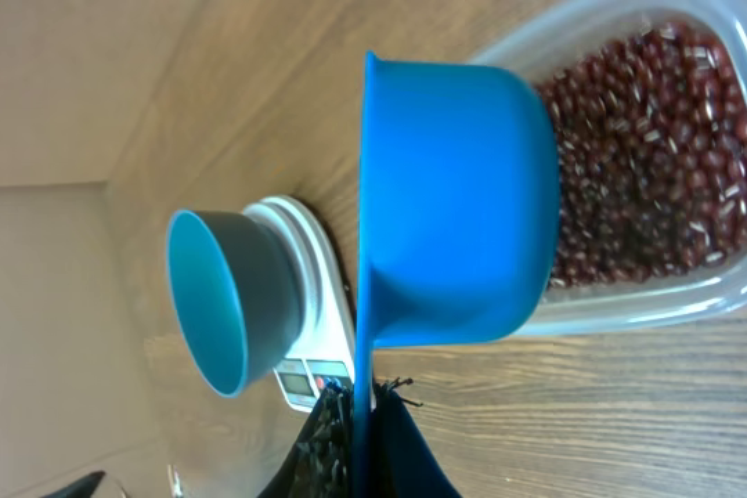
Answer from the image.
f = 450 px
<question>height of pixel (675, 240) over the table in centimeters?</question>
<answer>roughly 4.9cm</answer>
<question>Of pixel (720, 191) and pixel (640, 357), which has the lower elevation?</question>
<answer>pixel (640, 357)</answer>
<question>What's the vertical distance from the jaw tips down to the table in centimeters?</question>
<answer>roughly 18.1cm</answer>
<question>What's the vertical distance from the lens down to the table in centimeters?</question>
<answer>roughly 23.5cm</answer>
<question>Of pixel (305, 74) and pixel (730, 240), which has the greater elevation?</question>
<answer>pixel (730, 240)</answer>
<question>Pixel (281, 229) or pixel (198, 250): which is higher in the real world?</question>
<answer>pixel (198, 250)</answer>
